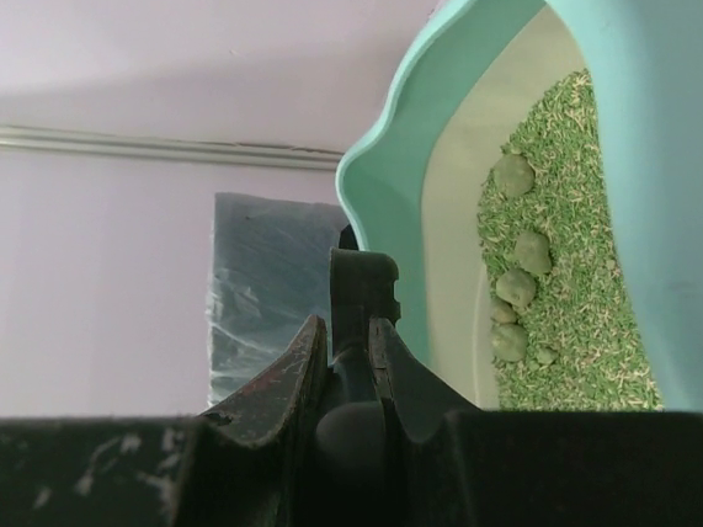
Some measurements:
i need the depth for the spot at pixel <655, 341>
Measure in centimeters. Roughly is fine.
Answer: 13cm.
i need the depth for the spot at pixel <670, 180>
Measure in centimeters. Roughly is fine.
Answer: 13cm.
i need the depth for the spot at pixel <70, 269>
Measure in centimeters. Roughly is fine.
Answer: 80cm.
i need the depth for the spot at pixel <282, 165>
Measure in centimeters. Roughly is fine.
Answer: 94cm.
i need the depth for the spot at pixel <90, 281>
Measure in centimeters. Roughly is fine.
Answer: 80cm.
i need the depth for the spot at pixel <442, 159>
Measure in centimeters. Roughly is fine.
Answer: 43cm.
